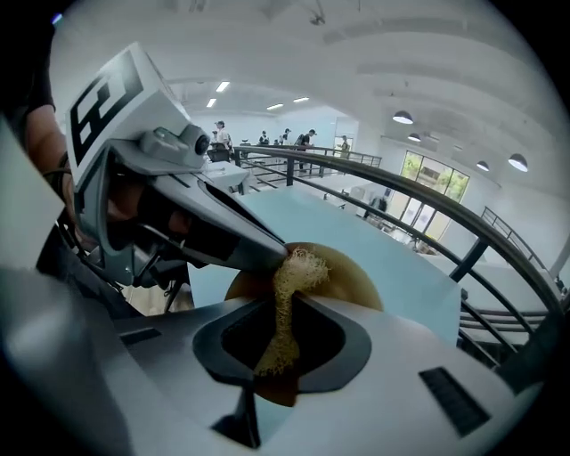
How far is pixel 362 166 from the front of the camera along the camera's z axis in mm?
671

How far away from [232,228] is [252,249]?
0.062ft

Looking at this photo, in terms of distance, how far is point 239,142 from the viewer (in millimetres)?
5188

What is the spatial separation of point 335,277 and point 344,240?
477 millimetres

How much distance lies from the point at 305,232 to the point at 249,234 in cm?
50.2

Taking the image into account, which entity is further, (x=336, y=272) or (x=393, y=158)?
(x=393, y=158)

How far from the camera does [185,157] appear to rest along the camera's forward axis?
0.267ft

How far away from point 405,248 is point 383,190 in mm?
8015

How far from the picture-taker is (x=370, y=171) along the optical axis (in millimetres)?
636

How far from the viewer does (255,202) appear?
2.607 feet

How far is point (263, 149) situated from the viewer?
57.60 inches

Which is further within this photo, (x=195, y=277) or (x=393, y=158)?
(x=393, y=158)

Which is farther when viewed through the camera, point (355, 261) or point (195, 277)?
point (355, 261)

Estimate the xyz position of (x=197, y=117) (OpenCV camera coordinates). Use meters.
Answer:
(-3.308, -4.268, 3.783)

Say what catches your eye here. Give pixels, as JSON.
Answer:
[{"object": "bowl", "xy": [352, 276]}]

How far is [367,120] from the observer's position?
12.571 feet

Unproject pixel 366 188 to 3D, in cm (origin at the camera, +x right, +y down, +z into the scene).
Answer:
(440.5, -203.4, 622.6)

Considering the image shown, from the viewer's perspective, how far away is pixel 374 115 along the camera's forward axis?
3.712 meters
